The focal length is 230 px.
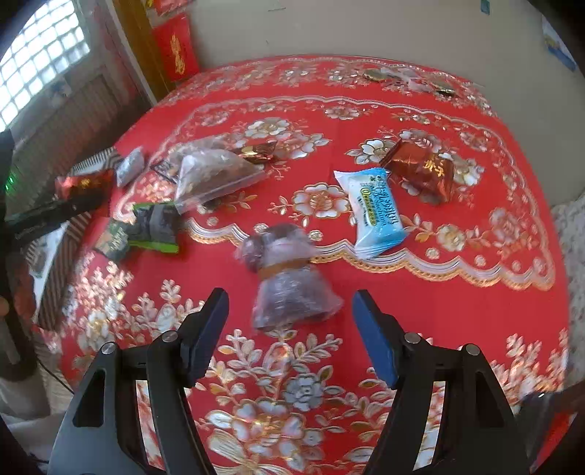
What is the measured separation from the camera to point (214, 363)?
0.14 metres

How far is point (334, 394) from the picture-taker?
0.394 feet

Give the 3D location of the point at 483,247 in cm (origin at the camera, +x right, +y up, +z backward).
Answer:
(17.7, -0.8, -14.9)

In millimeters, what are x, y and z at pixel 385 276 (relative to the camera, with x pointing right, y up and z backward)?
(72, -28, -156)

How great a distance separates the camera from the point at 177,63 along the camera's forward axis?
0.53m

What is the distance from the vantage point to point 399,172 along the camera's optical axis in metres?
0.20

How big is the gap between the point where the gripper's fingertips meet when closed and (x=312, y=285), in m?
0.02

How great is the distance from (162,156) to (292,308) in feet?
1.00

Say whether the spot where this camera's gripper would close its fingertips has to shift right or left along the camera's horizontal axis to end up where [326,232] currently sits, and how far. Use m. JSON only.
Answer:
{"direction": "right", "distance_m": 0.029}

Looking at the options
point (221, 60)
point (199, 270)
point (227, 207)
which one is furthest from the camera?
point (221, 60)

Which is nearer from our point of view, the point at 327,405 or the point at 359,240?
the point at 327,405

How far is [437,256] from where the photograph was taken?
155 millimetres

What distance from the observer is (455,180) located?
18.9 cm

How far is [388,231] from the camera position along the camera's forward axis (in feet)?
0.50

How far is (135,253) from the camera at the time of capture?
0.20m

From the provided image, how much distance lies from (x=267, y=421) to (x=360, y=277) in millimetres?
125

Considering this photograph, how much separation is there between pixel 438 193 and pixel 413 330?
0.410 ft

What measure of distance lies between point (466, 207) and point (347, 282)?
0.488ft

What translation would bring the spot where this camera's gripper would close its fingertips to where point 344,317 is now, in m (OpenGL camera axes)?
(0.037, -0.018, -0.017)

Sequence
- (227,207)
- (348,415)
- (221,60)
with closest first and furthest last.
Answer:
(348,415), (227,207), (221,60)

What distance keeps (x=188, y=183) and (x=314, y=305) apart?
0.15 metres

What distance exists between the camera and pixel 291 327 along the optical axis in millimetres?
149

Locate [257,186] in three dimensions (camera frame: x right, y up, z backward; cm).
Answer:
(-3.2, 5.3, -22.1)

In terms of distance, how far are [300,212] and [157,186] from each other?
19.6 cm

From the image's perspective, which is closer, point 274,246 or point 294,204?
point 274,246

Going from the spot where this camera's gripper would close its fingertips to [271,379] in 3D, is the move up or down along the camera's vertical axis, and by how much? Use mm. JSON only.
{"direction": "down", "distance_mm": 59}

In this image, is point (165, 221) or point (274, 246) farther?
point (165, 221)
